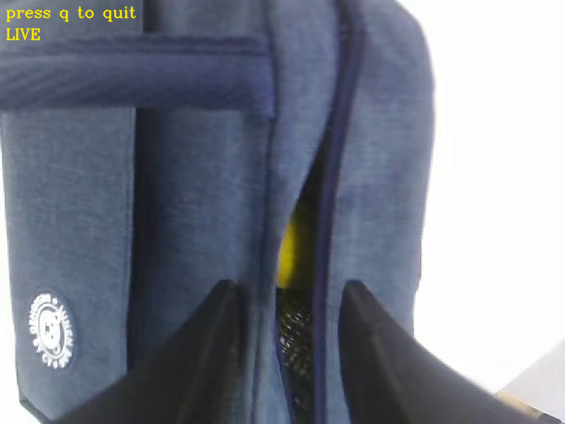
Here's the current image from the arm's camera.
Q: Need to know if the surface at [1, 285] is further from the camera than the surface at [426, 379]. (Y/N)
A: Y
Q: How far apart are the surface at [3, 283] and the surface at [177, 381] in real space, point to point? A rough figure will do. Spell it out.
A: two hundred fourteen millimetres
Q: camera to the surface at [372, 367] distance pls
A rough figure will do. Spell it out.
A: eighty-one millimetres
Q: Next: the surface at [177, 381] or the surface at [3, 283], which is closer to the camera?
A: the surface at [177, 381]
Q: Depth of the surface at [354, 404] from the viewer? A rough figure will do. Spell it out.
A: ninety-six millimetres
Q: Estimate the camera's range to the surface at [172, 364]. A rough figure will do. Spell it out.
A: seventy-eight millimetres
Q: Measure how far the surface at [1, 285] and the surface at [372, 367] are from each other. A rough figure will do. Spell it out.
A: two hundred thirty-two millimetres
